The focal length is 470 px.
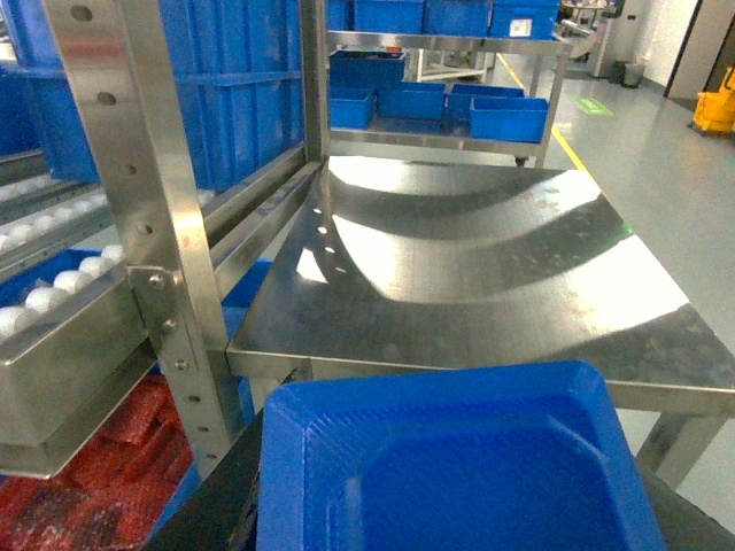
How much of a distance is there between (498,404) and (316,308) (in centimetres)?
48.9

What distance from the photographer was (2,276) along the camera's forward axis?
529 millimetres

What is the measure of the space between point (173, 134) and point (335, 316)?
0.850 feet

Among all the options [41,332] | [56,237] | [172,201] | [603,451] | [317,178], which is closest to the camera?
[603,451]

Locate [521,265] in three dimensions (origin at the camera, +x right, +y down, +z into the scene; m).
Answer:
(0.195, -0.030, 0.636)

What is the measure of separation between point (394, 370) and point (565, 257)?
341 mm

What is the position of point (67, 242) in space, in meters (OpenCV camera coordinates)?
(-0.416, -0.060, 0.616)

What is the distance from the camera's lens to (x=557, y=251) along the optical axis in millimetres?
672

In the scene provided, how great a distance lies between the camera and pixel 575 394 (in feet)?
0.205

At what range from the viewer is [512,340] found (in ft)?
1.649

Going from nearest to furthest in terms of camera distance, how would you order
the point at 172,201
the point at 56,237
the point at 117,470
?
the point at 172,201, the point at 56,237, the point at 117,470

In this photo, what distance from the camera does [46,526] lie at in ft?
2.155

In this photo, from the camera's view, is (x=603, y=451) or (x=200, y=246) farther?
(x=200, y=246)

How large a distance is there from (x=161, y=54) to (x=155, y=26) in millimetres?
17

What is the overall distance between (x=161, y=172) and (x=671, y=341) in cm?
52.4

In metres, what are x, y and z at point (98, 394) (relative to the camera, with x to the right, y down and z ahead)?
(-0.233, 0.089, 0.383)

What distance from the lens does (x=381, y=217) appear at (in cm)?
76.5

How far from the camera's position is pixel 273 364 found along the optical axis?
48.3 centimetres

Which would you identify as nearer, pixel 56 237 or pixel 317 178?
pixel 56 237

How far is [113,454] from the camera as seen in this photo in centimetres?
80.5

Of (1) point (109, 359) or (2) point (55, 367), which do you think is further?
(1) point (109, 359)

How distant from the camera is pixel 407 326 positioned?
0.518 m

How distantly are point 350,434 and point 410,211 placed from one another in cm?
73.7
